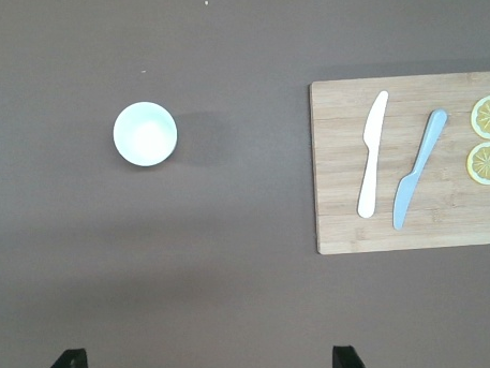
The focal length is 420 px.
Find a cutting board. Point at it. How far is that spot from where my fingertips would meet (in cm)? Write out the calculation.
Where the fingertips would meet: at (210, 354), depth: about 16.4 cm
Cutting board: at (455, 211), depth: about 57.0 cm
Forward = object depth - fingertip depth = 57.0 - 16.4 = 40.6 cm
Right of the fingertips: about 31.2 cm
Down from the fingertips: about -4.8 cm
Total distance = sqrt(forward^2 + right^2 + down^2) = sqrt(40.6^2 + 31.2^2 + (-4.8)^2) = 51.4 cm
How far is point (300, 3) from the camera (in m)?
0.567
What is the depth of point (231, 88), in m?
0.575
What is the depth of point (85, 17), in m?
0.567
